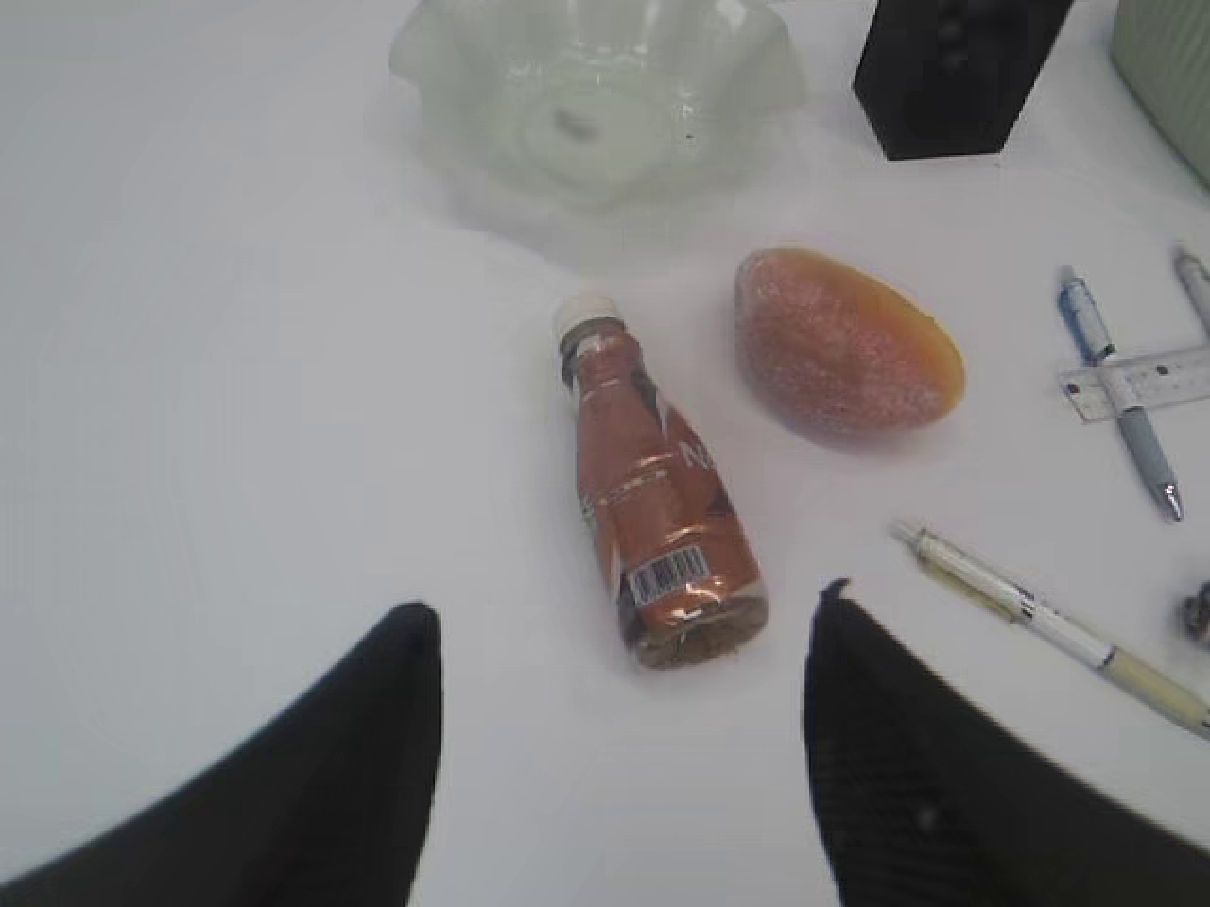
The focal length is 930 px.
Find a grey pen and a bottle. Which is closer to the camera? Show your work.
Grey pen: pixel (1078, 303), depth ≈ 47.4 cm
Bottle: pixel (677, 565), depth ≈ 32.9 cm
Comparison: 32.9 < 47.4
Closer: bottle
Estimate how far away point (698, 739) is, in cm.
35.1
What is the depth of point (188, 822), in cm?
7.2
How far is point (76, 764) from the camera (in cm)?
33.4
